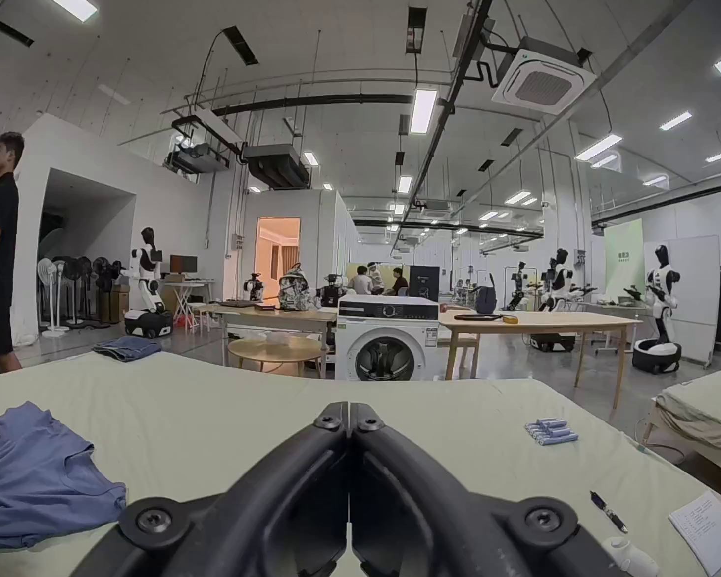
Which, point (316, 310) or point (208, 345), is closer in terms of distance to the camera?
point (316, 310)

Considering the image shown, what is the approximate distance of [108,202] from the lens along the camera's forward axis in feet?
12.900

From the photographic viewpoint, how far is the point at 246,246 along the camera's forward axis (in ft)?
21.806

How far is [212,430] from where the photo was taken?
61.0 cm

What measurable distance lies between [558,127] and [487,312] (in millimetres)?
6742

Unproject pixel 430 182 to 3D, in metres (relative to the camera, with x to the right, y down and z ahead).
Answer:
(2.285, -3.439, 8.570)

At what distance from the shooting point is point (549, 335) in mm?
3601

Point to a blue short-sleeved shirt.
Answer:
(26, 477)

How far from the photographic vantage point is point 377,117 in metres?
6.604

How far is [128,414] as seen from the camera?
0.552 metres

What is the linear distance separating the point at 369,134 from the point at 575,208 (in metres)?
5.959

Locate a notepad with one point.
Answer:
[707, 536]

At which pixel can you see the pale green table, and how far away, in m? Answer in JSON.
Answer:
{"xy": [231, 394], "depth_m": 0.852}

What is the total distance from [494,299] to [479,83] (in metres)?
5.438

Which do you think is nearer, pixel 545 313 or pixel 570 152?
pixel 545 313

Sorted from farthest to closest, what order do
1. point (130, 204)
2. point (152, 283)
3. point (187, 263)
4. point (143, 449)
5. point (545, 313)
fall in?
point (187, 263) → point (130, 204) → point (152, 283) → point (545, 313) → point (143, 449)

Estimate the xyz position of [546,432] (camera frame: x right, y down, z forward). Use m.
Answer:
(0.521, 0.400, 0.609)

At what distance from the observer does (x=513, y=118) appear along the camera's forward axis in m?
5.696

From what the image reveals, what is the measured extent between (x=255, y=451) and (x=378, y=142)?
8.842m

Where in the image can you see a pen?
(608, 512)

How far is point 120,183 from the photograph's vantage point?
3.508m
